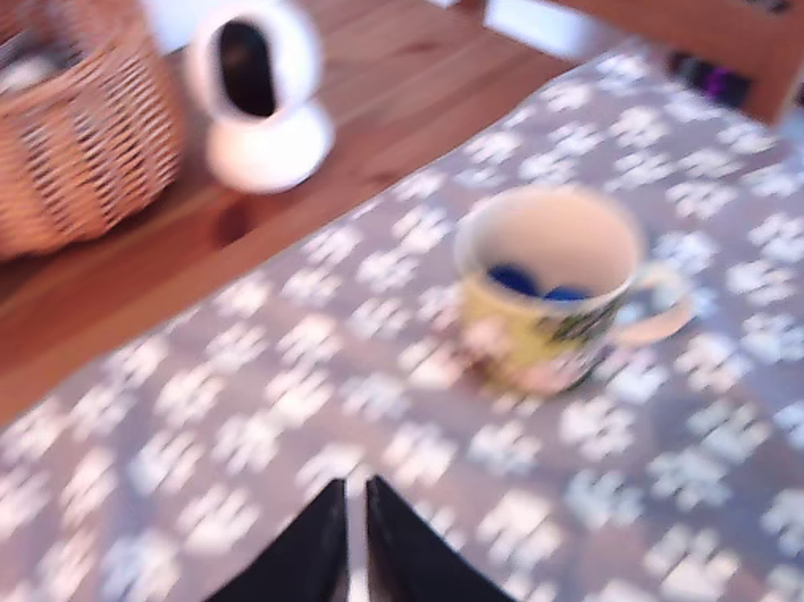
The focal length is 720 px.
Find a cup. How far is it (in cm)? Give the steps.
Location: (568, 233)
Opposite edges: (512, 191), (599, 358)
Size in the image = √((599 - 512)² + (358 - 191)²) = 188 px
Physical size ≈ 8.9 cm
Distance = focal length × physical size / size in the image = 720 × 8.9 / 188 = 34.1 cm
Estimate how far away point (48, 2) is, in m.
0.49
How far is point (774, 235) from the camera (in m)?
0.41
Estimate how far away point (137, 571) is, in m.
0.32
